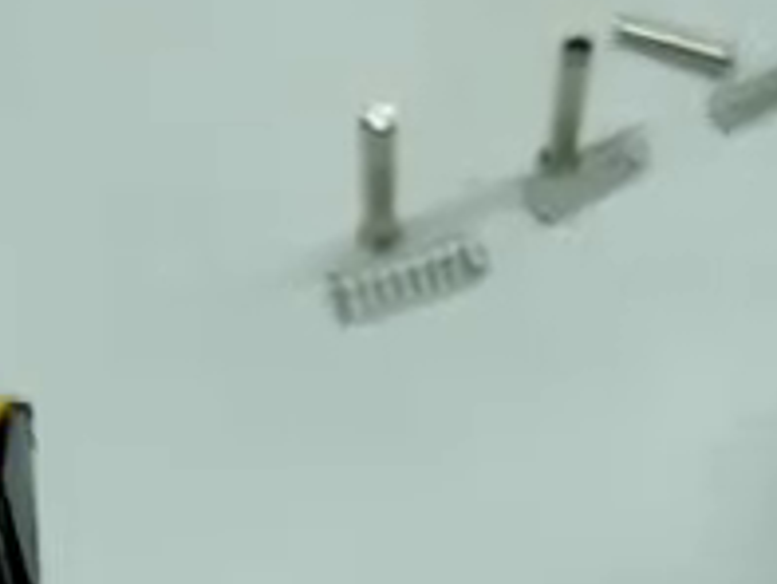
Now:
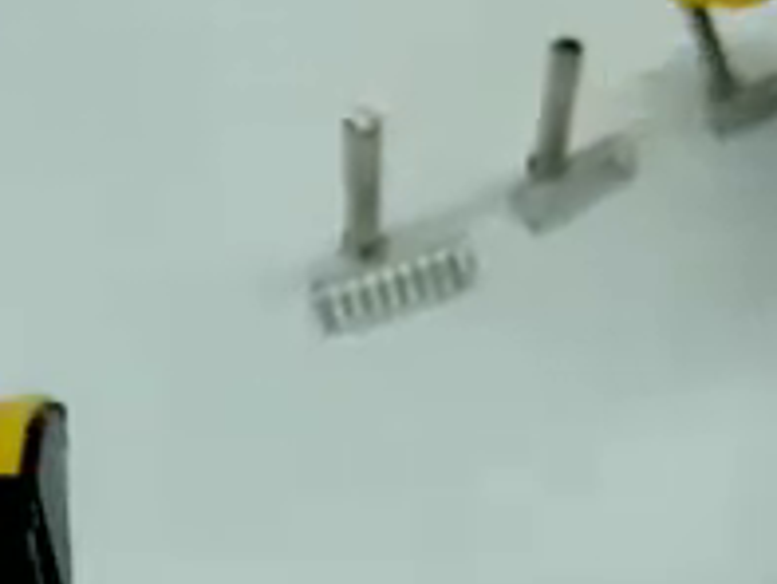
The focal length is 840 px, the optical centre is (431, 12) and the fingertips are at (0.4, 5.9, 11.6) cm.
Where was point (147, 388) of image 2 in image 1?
[155, 384]
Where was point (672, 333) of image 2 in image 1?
[681, 326]
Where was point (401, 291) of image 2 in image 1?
[414, 283]
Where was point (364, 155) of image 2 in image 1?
[379, 151]
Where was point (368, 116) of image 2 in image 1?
[384, 115]
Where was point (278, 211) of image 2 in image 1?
[289, 205]
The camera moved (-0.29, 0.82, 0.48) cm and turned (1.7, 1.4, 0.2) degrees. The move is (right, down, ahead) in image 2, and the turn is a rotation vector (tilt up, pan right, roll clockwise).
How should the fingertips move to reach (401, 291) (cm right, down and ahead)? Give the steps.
Same point in image 1: (414, 283)
Lens distortion: small
Corrected for the turn = (414, 283) rotated by (-1.7, -1.4, -0.2) degrees = (394, 311)
Parallax in y = 311 - 291 = 20 px
Pixels from centre = 311 - 12 = 299 px
Depth = (focal length · move down - pixels from centre · move ahead) / parallax = (840 · 0.82 - 299 · 0.48) / 20 = (688.8 - 143.52) / 20 = 545.28 / 20 = 27.3 cm
Right of the camera ≈ -1.0 cm
Down from the camera ≈ 9.4 cm
Offset = (right, down, depth) - fingertips = (-1.0, 9.4, 27.3) - (0.4, 5.9, 11.6) = (-1.4, 3.5, 15.7) cm
Is that point where the fingertips would close? no
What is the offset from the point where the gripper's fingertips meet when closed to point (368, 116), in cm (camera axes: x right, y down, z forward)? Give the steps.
Same point in image 1: (384, 115)
Lens distortion: small
Corrected for the turn = (384, 115) rotated by (-1.7, -1.4, -0.2) degrees = (364, 141)
Parallax in y = 141 - 116 = 25 px
Pixels from centre = 141 - 12 = 129 px
Depth = (focal length · move down - pixels from centre · move ahead) / parallax = (840 · 0.82 - 129 · 0.48) / 25 = (688.8 - 61.92) / 25 = 626.88 / 25 = 25.1 cm
Right of the camera = (x - centre x) · depth / focal length = (368 - 431) · 25.1 / 840 = -1.9 cm
Down from the camera = (y - centre y) · depth / focal length = (116 - 12) · 25.1 / 840 = 3.1 cm
Offset = (right, down, depth) - fingertips = (-1.9, 3.1, 25.1) - (0.4, 5.9, 11.6) = (-2.3, -2.8, 13.5) cm
Is that point where the fingertips would close? no
